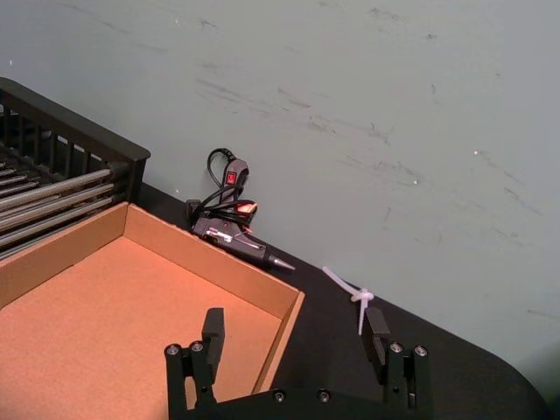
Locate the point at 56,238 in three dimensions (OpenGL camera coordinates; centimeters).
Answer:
(-18.0, -1.9, -27.3)

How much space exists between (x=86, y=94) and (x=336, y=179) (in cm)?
35.4

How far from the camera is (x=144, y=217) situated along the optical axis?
347 mm

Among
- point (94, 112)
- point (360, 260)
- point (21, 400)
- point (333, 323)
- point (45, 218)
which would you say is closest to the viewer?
point (21, 400)

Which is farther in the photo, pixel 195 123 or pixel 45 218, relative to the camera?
pixel 195 123

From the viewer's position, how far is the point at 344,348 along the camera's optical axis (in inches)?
13.24

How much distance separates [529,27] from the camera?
294 millimetres

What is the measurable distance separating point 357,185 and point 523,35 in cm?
19.7

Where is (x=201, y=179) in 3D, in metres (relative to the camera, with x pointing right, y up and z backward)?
(-0.105, 0.046, -0.447)

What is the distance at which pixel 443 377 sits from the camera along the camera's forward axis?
351mm

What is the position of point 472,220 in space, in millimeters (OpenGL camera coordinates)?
(203, -6, -366)

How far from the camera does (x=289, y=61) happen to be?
1.190 ft

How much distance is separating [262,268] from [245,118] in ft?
0.573

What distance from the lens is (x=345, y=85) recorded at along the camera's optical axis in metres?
0.355

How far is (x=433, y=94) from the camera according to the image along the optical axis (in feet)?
1.095

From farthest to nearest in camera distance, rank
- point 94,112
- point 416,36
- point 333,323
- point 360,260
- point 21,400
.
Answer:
point 94,112, point 360,260, point 333,323, point 416,36, point 21,400

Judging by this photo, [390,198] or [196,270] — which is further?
[390,198]

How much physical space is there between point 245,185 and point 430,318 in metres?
0.282

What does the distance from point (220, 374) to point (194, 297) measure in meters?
0.081

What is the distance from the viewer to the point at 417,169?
1.192 feet

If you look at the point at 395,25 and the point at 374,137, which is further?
the point at 374,137

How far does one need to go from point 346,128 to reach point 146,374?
0.294m

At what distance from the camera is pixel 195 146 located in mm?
432
